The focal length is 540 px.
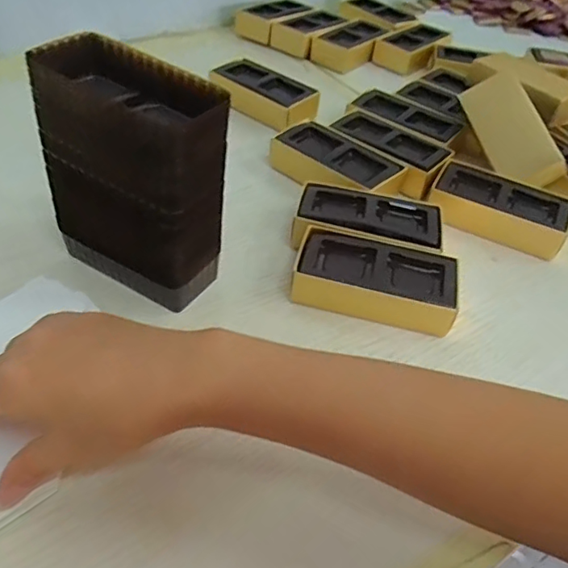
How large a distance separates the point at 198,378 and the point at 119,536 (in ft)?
0.348

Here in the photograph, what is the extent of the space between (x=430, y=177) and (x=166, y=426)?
0.335m

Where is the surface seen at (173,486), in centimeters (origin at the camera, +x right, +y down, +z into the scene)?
(-6.0, 11.0, 29.4)

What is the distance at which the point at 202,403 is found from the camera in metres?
0.236

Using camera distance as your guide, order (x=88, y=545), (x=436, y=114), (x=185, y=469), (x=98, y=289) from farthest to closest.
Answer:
(x=436, y=114)
(x=98, y=289)
(x=185, y=469)
(x=88, y=545)

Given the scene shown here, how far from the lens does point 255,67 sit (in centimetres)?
61.5

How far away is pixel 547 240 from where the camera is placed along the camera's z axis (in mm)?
441

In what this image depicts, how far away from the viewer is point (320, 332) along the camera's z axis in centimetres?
37.9

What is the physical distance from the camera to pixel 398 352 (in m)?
0.373

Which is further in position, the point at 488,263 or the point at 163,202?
the point at 488,263

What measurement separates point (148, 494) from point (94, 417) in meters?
0.081

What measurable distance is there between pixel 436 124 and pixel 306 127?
14.3 centimetres

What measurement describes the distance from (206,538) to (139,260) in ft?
0.584

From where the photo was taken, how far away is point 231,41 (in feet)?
2.411

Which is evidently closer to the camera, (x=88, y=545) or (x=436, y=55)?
(x=88, y=545)

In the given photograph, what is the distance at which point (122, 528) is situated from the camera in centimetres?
27.9

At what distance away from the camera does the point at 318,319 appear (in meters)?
0.388

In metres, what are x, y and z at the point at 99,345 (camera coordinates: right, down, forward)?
(-0.083, 0.028, 0.245)

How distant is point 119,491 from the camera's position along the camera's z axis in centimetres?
28.9

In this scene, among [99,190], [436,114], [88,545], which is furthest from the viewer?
[436,114]

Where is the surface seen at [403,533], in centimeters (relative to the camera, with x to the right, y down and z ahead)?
(6.3, 13.1, 28.5)

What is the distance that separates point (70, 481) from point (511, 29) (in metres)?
0.916

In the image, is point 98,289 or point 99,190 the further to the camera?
point 98,289
